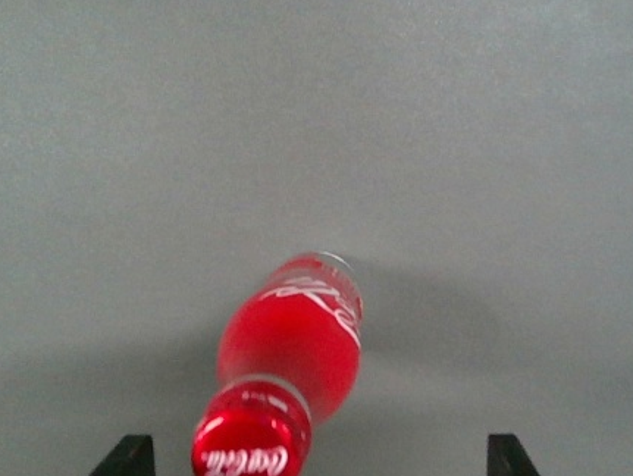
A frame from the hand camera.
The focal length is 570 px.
Q: Camera distance of the bottle @ x=288, y=345?
A: 167 mm
Q: Estimate depth: point x=406, y=466.
A: 319 mm
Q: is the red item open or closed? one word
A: closed
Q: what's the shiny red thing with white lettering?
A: It's a Coca-Cola bottle.
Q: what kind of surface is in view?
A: plain grey surface
